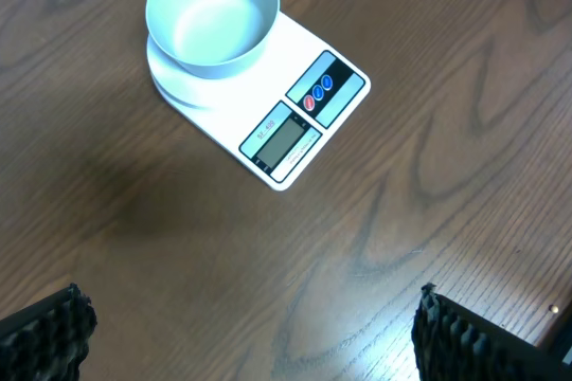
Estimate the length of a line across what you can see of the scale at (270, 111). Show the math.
True span ≈ 15.2 cm
Opposite edges: (203, 132), (294, 21)
Span in pixels = √((294 - 203)² + (132 - 21)²) = 144 px
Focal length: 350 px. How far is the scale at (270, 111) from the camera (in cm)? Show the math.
Depth = focal length · true span / span in pixels = 350 · 15.2 / 144 = 36.9 cm
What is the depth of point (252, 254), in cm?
33.7
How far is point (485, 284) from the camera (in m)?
0.319
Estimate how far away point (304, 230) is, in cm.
33.9
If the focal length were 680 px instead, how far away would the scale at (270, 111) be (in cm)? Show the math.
Depth = focal length · true span / span in pixels = 680 · 15.2 / 144 = 71.8 cm
